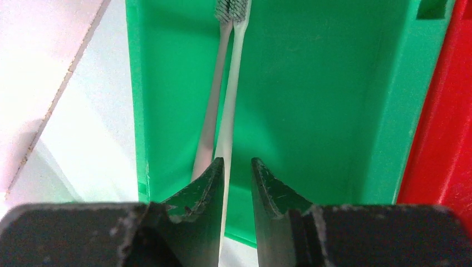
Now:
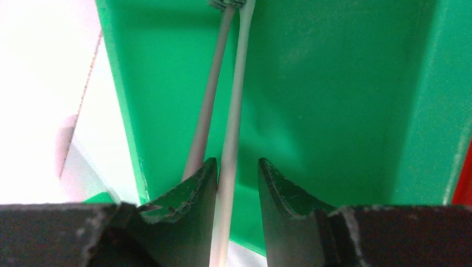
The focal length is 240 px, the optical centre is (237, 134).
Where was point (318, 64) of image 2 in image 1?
[300, 75]
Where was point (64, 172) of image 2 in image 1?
[16, 183]
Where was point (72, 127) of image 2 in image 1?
[35, 132]
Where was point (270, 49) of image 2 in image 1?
[260, 61]
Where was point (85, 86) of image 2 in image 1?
[61, 89]
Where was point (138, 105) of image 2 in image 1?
[151, 99]
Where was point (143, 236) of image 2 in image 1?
on the gripper
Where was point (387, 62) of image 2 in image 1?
[353, 75]
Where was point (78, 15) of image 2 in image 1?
[64, 18]
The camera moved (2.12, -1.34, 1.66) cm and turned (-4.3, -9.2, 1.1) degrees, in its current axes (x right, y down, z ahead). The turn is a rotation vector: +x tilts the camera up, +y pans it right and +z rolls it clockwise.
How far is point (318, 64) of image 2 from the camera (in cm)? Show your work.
In image 1: (300, 75)
Lens distortion: small
Without the rotation = (300, 75) rotated by (4.3, 9.2, -1.1) degrees = (344, 50)
Shift in x = 344 - 318 = 26 px
Pixels from centre = 344 - 237 = 107 px
Depth = (focal length * move right - pixels from centre * move ahead) / shift = (240 * 2.12 - 107 * 1.66) / 26 = (508.8 - 177.62) / 26 = 331.18 / 26 = 12.7 cm
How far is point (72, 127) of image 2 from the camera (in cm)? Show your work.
In image 1: (35, 132)
Lens distortion: small
Without the rotation = (35, 132) rotated by (4.3, 9.2, -1.1) degrees = (93, 118)
Shift in x = 93 - 72 = 21 px
Pixels from centre = 93 - 237 = -144 px
Depth = (focal length * move right - pixels from centre * move ahead) / shift = (240 * 2.12 - (-144) * 1.66) / 21 = (508.8 - (-239.04)) / 21 = 747.84 / 21 = 35.6 cm
